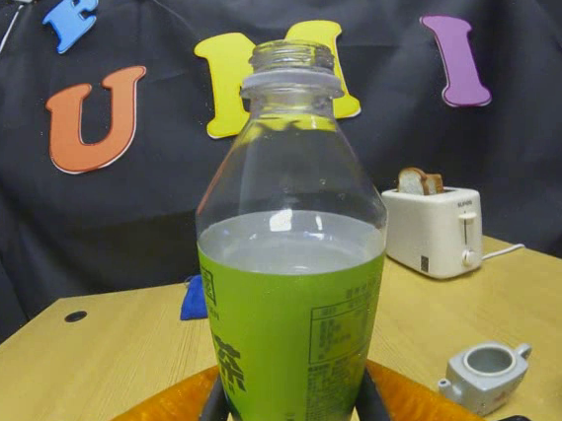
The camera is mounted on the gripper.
measured depth of the spot at column 398, row 363 = 279 millimetres.
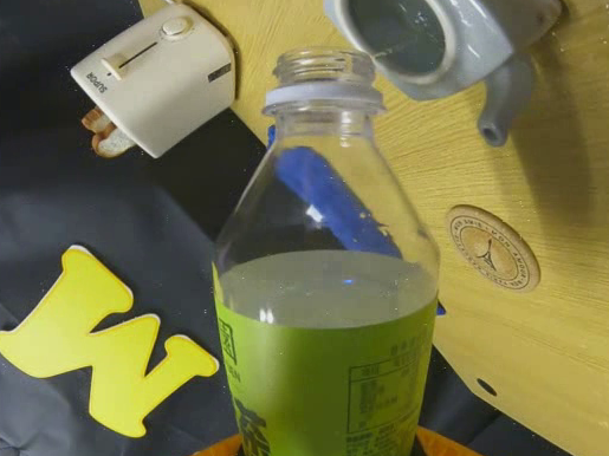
measured depth of the spot at column 530, row 393 = 450 millimetres.
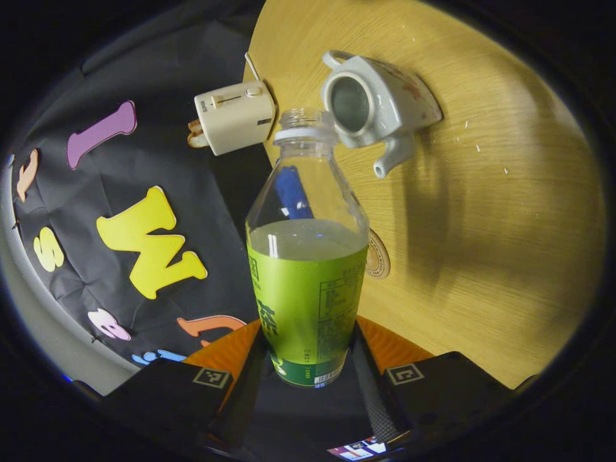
measured depth of the spot at column 251, row 336 = 108 millimetres.
